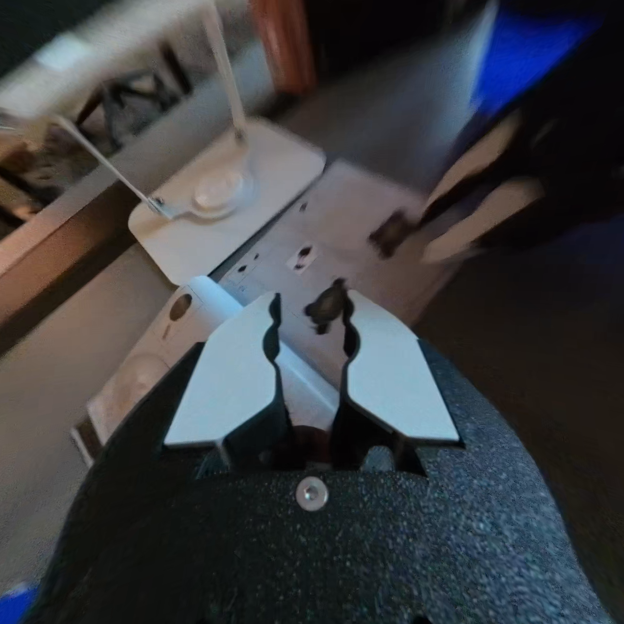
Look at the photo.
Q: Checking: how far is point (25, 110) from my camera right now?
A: 14.8cm
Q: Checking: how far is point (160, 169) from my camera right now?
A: 36.1cm
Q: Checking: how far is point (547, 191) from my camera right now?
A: 13.7cm
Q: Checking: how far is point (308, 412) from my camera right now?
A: 20.0cm
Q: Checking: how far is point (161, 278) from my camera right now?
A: 28.6cm
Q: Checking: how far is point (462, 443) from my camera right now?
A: 6.2cm
